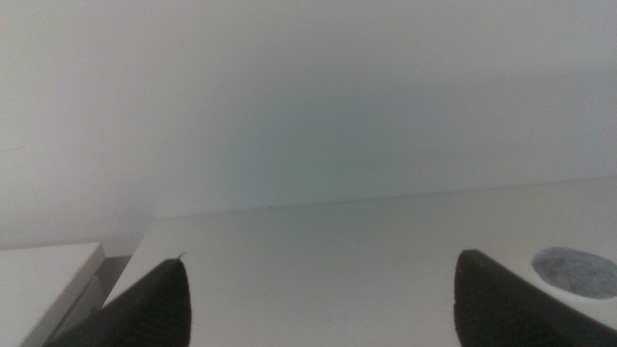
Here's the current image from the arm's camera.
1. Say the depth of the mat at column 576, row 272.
17.5 inches
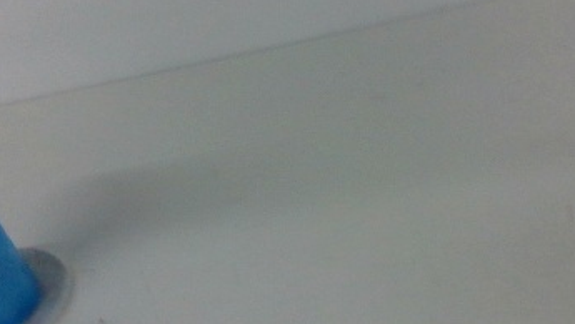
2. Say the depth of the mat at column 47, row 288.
19.4 inches
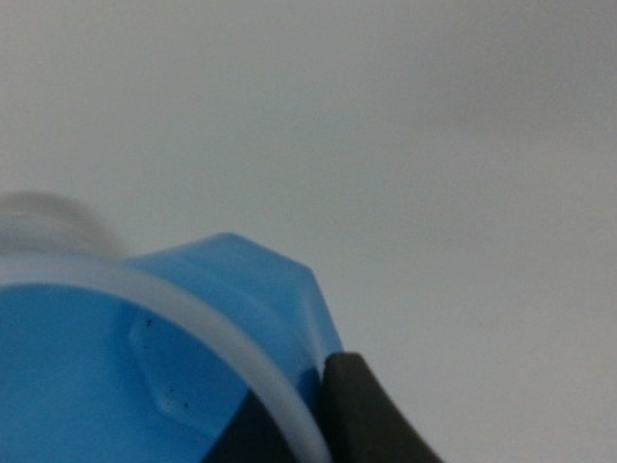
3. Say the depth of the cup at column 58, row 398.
6.1 inches
